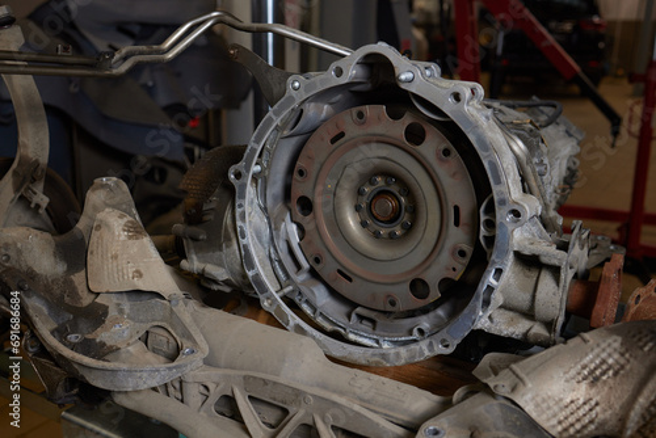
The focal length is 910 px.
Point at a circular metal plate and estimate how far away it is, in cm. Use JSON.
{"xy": [385, 207], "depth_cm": 121.6}
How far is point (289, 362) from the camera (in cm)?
116.4
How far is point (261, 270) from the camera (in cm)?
127.3
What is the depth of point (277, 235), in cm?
130.4
